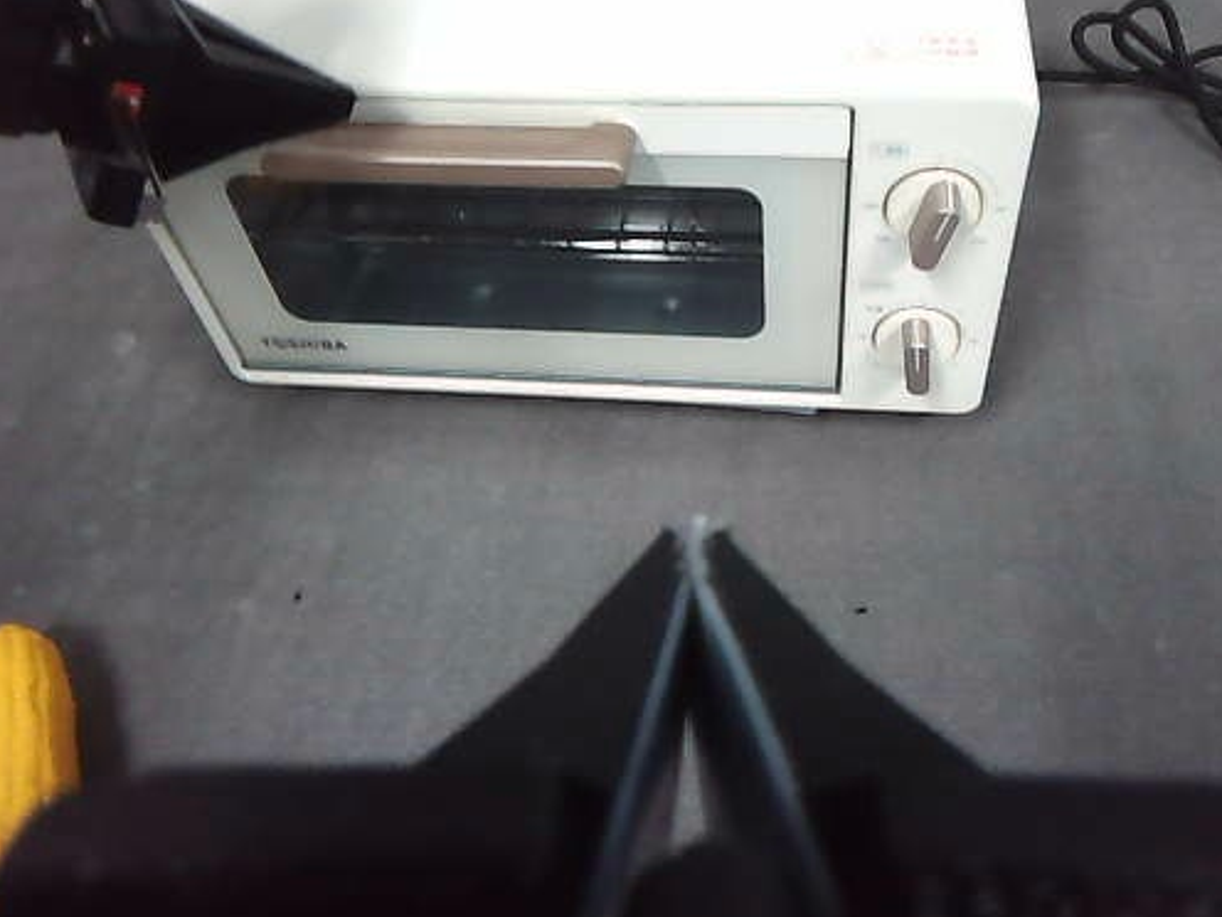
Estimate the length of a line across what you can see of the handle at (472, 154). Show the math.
Physical size ≈ 13.6 cm
Endpoints: (264, 154), (634, 154)
Size in pixels = 634 − 264 = 370 px
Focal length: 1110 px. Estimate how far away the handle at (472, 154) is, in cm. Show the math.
Depth = focal length × physical size / size in pixels = 1110 × 13.6 / 370 = 40.8 cm
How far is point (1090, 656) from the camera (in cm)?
45.9
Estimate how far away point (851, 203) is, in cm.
42.6
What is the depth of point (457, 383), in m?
0.54
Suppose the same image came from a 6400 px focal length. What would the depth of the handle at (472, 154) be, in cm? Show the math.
Depth = focal length × physical size / size in pixels = 6400 × 13.6 / 370 = 235.2 cm
